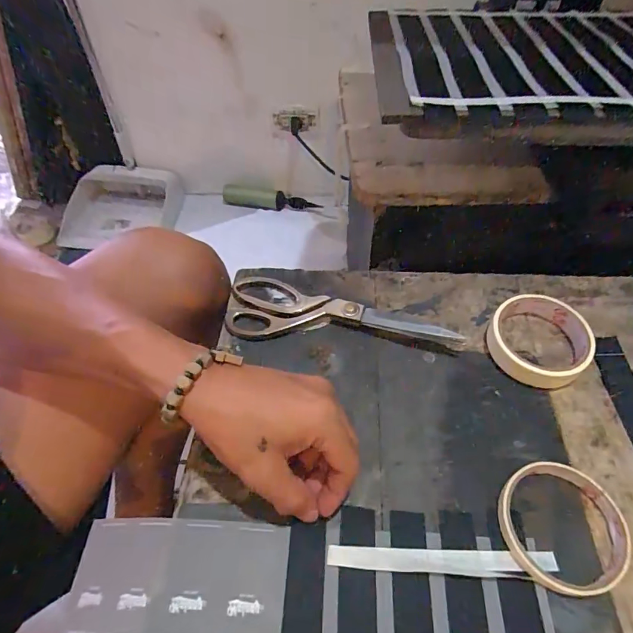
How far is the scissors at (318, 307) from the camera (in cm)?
40.6
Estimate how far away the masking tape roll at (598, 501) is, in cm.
29.5
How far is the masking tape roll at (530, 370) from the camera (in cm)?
38.0
